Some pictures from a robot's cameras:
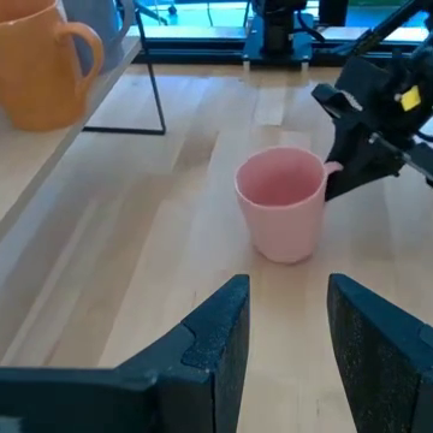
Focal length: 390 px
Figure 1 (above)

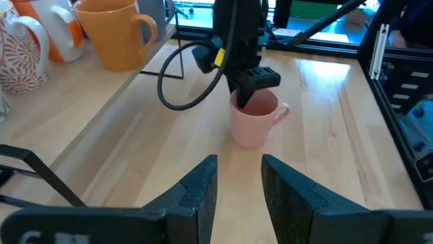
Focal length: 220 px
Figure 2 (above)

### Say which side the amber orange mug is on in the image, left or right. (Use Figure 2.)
left

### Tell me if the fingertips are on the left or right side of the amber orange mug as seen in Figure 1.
right

